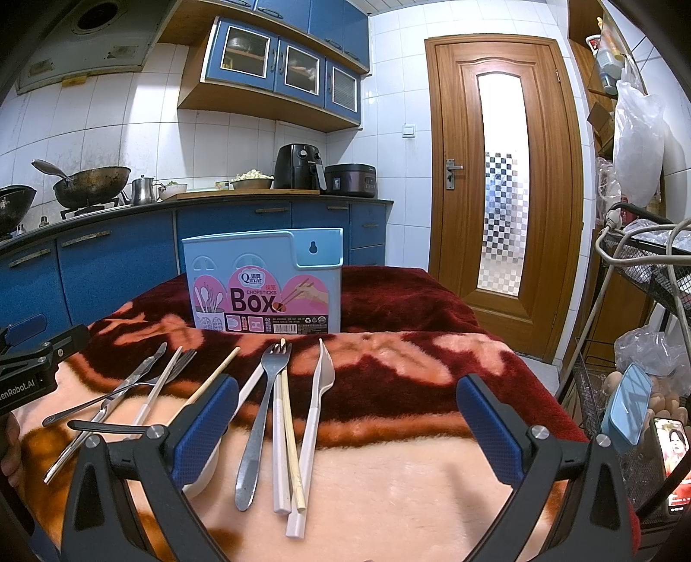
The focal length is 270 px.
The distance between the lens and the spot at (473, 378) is 0.10 m.
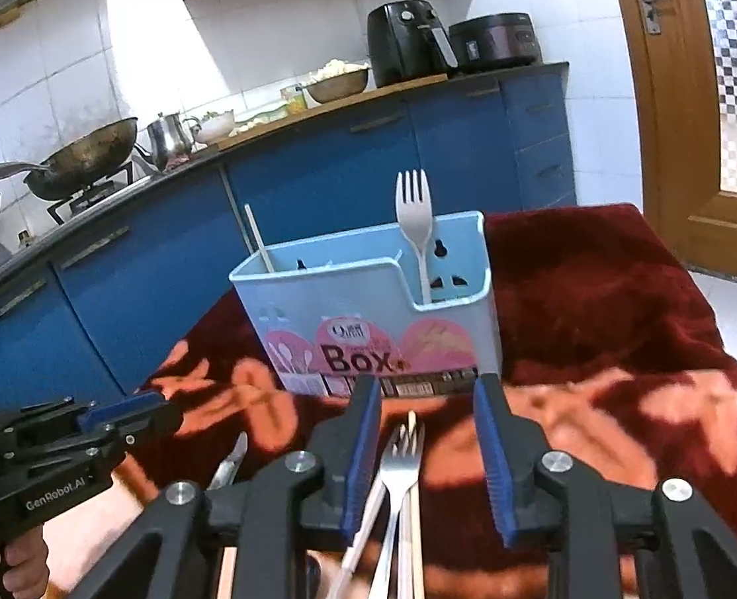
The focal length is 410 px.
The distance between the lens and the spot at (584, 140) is 1.29 m.
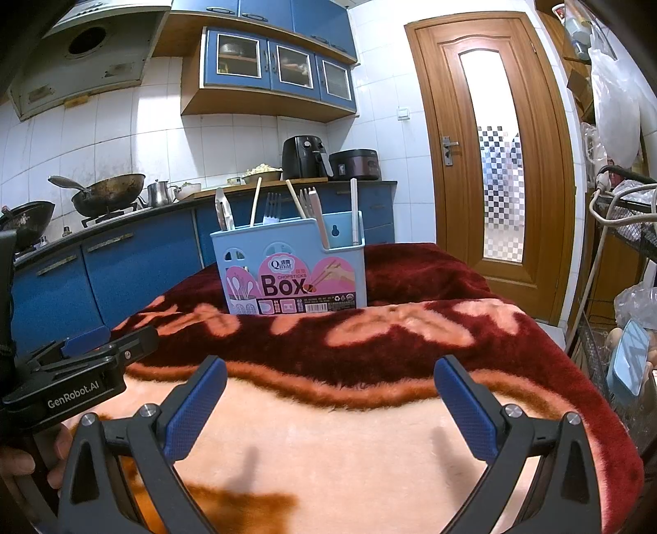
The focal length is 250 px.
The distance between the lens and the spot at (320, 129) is 1.62 m.
